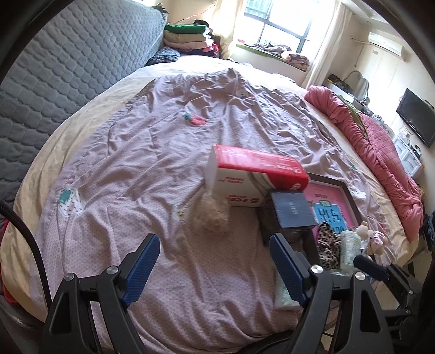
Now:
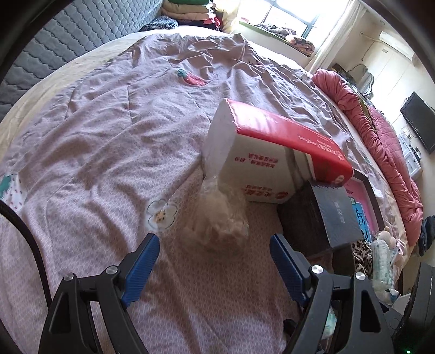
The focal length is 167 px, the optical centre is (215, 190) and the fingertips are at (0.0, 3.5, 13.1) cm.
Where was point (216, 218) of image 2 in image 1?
[209, 211]
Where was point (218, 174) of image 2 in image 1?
[211, 189]
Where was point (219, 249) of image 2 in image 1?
[213, 230]
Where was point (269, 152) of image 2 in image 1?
[237, 175]
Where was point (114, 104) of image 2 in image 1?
[143, 145]
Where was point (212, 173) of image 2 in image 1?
[208, 188]
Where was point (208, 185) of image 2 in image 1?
[206, 195]
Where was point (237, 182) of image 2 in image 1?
[223, 193]
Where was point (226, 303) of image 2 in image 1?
[218, 264]
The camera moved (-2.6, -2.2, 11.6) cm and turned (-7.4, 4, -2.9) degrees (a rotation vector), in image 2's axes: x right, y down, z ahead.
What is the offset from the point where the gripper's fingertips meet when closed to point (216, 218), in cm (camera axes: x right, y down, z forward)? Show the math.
Match in image 1: (209, 211)
Lens distortion: small
Corrected for the turn = (209, 211) rotated by (7.4, -4, 2.9) degrees = (197, 189)
Shift in y = 189 − 218 = -29 px
Pixels from centre = 189 − 190 = -1 px
Depth = (focal length × move down − pixels from centre × move ahead) ÷ shift = (167 × (-2.2) − (-1) × 11.6) ÷ (-29) = (-367.4 − (-11.6)) ÷ (-29) = -355.8 ÷ (-29) = 12.3 cm
Right of the camera = (x − centre x) × depth ÷ focal length = (216 − 215) × 12.3 ÷ 167 = 0.1 cm
Down from the camera = (y − centre y) × depth ÷ focal length = (218 − 190) × 12.3 ÷ 167 = 2.1 cm
Offset = (right, down, depth) − fingertips = (0.1, 2.1, 12.3) − (0.0, 3.5, 13.1) = (0.1, -1.4, -0.8) cm
Between the fingers? maybe
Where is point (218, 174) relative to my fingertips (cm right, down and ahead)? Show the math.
Match in image 1: (211, 189)
Lens distortion: too large to triangulate
Depth by eye ≈ 14.7 cm
Right of the camera = (x − centre x) × depth ÷ focal length = (218 − 215) × 14.7 ÷ 167 = 0.3 cm
Down from the camera = (y − centre y) × depth ÷ focal length = (174 − 190) × 14.7 ÷ 167 = -1.4 cm
Offset = (right, down, depth) − fingertips = (0.3, -1.4, 14.7) − (0.0, 3.5, 13.1) = (0.3, -4.9, 1.6) cm
Between the fingers? no
